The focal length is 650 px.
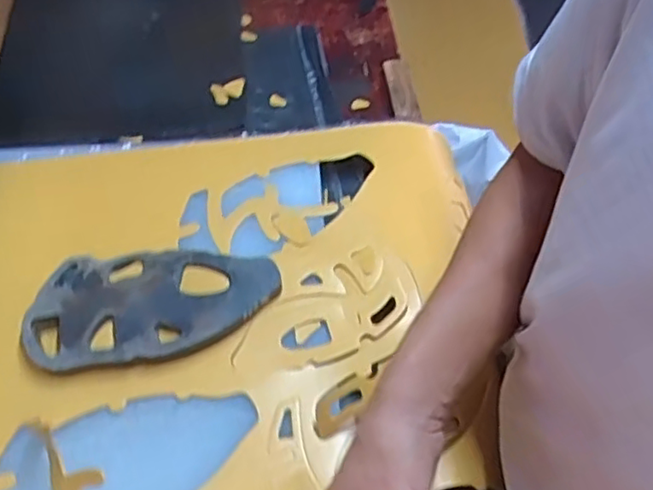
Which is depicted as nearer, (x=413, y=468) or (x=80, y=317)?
(x=413, y=468)

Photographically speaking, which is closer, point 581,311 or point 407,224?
point 581,311

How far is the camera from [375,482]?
1.324ft

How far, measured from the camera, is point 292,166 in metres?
0.712

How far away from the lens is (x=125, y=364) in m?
0.566

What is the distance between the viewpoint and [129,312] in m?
0.581

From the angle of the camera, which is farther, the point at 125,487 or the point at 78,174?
the point at 78,174

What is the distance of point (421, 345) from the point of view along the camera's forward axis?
43.6cm

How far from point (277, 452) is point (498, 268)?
0.803ft

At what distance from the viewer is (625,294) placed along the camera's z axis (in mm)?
294

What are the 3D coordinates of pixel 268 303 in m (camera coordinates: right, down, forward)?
(-0.055, 0.055, 0.608)

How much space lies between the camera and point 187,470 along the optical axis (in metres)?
0.527

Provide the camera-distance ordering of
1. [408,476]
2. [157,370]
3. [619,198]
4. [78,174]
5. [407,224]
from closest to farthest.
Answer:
[619,198], [408,476], [157,370], [407,224], [78,174]

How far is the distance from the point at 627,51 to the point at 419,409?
0.241 meters

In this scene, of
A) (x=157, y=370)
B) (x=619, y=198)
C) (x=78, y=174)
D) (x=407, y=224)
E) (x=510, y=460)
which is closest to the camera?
(x=619, y=198)

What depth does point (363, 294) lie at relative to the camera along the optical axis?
2.030 ft

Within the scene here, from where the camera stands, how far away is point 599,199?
319mm

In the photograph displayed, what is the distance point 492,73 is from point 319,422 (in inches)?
68.31

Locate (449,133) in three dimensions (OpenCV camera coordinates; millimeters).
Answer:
(242, -219, 1273)

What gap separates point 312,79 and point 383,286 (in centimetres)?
33.8

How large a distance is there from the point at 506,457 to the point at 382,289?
196 millimetres

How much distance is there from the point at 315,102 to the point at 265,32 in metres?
0.157

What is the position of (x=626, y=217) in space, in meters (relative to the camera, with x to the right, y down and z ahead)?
(0.138, -0.013, 0.297)
